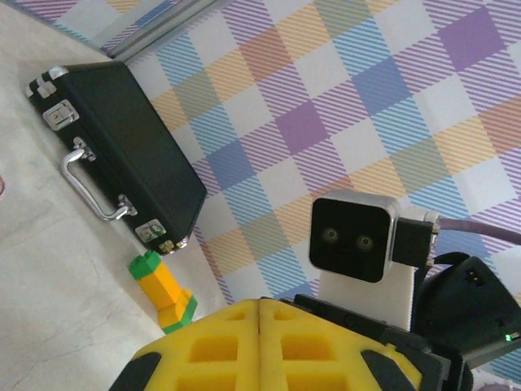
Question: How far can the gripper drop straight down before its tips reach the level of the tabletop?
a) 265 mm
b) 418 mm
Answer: a

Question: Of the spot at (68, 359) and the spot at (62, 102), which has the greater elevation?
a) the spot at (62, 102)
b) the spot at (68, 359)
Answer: a

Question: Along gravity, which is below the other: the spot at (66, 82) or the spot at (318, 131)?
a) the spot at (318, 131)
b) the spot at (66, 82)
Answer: b

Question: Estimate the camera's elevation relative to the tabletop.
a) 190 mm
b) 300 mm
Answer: b

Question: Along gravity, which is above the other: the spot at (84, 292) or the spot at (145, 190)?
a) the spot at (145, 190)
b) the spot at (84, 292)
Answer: a

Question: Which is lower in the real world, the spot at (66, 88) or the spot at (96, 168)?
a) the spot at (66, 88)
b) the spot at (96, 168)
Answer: b

